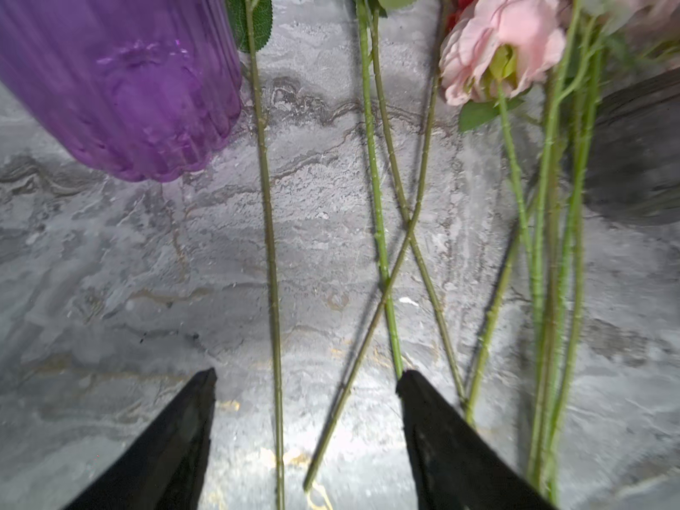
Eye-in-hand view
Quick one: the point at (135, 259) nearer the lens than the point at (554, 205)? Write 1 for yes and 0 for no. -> 1
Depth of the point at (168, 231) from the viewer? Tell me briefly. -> 16.3 centimetres or so.
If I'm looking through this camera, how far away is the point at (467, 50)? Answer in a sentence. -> I'd say 19.8 centimetres.
